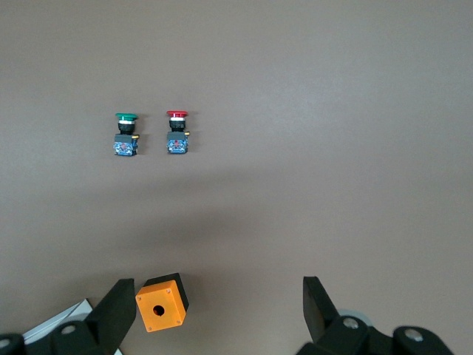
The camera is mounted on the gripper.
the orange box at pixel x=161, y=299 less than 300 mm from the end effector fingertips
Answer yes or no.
No.
